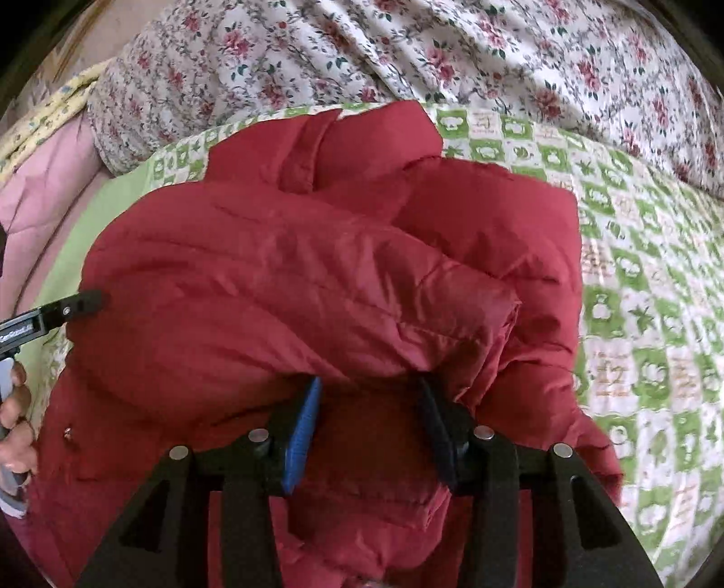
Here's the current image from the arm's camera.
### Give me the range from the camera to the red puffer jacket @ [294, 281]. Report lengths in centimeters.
11.1 centimeters

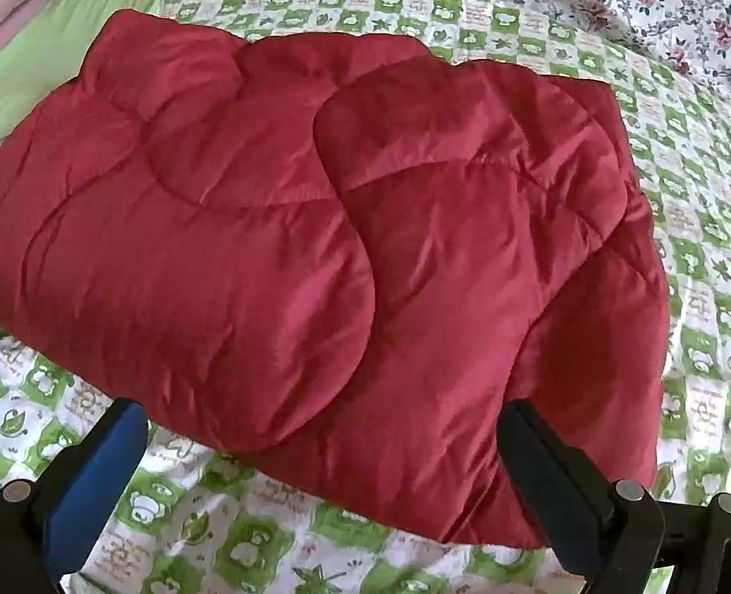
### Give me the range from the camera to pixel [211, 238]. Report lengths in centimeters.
17.6 centimeters

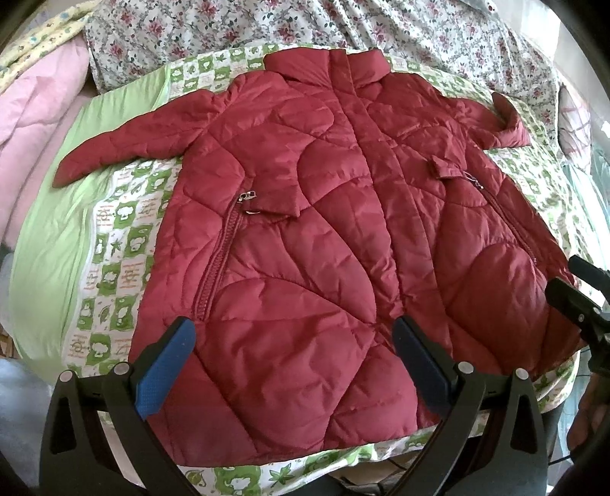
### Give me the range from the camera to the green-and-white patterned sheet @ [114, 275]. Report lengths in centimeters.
23.4 centimeters

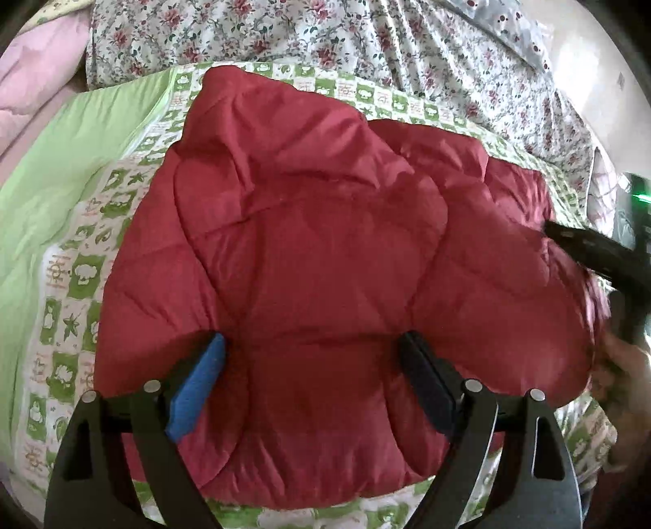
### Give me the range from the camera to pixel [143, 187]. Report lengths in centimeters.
22.4 centimeters

